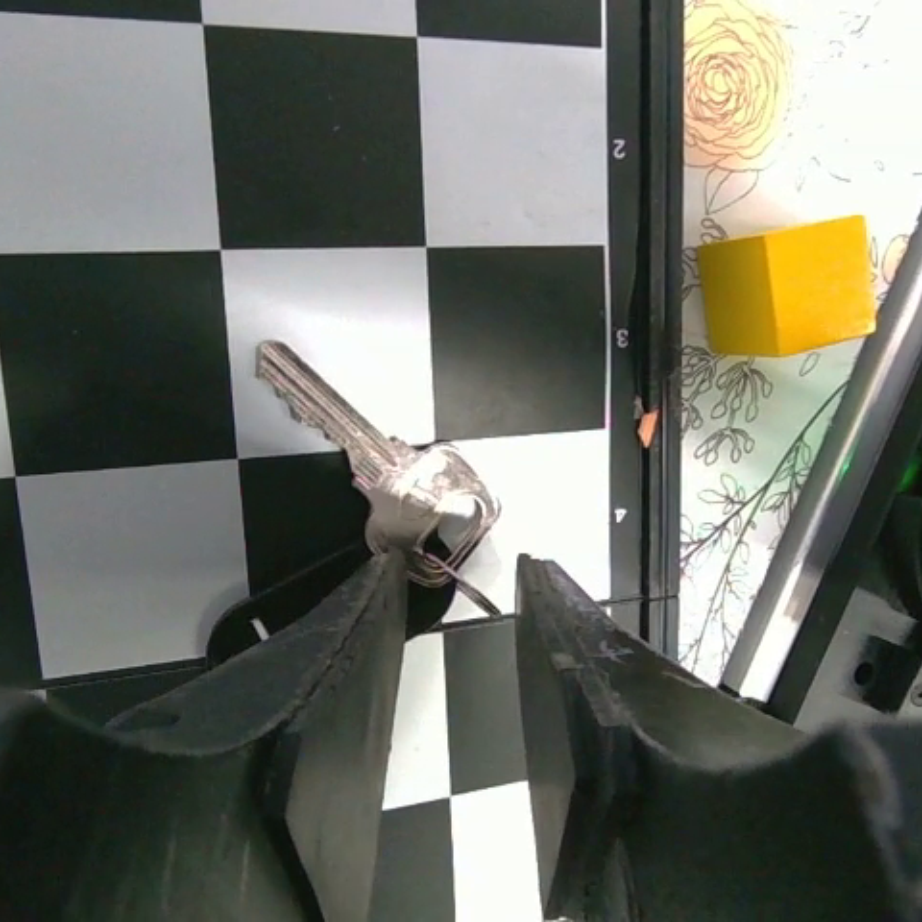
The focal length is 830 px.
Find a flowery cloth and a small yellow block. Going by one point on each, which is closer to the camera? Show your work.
Flowery cloth: pixel (828, 81), depth: about 18.8 cm
Small yellow block: pixel (790, 302), depth: about 16.7 cm
Compare the depths: 16.7 < 18.8
Answer: small yellow block
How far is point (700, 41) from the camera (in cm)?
17.7
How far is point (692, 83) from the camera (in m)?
0.179
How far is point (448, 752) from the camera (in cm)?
16.5
